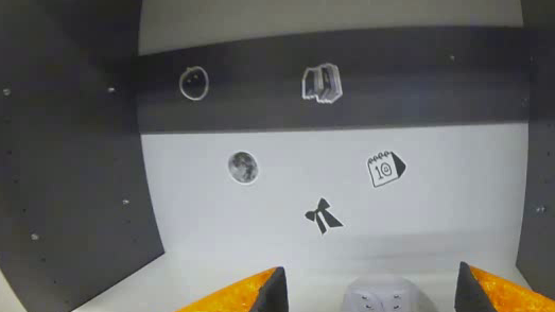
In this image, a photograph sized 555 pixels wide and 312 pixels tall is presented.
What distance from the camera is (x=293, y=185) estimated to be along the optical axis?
39.4cm

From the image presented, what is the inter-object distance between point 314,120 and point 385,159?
9.2 cm

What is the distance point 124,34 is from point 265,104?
237 mm

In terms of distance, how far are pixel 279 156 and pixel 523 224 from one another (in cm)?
30.0

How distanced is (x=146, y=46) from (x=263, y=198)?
28.4 cm

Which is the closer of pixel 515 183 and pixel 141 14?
pixel 515 183

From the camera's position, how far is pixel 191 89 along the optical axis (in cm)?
41.5

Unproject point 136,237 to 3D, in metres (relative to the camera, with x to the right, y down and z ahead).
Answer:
(-0.204, 0.127, 0.436)

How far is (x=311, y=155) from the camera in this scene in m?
0.38

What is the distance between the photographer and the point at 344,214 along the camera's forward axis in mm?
381

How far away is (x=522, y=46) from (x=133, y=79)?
1.614 ft

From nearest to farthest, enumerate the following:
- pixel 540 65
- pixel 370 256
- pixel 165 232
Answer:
pixel 540 65
pixel 370 256
pixel 165 232

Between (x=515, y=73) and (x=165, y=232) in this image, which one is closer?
(x=515, y=73)

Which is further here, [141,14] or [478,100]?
[141,14]

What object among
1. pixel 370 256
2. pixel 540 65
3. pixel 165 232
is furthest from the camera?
pixel 165 232

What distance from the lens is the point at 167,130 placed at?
1.440 feet

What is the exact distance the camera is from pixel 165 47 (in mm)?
419

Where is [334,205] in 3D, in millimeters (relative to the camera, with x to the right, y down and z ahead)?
(64, 65, 383)

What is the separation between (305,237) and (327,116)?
0.549 feet

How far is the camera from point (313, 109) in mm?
368

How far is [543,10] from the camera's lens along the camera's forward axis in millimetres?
213

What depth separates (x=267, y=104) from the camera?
0.39m

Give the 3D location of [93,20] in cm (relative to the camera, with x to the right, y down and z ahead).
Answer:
(-24.6, -17.7, 35.0)
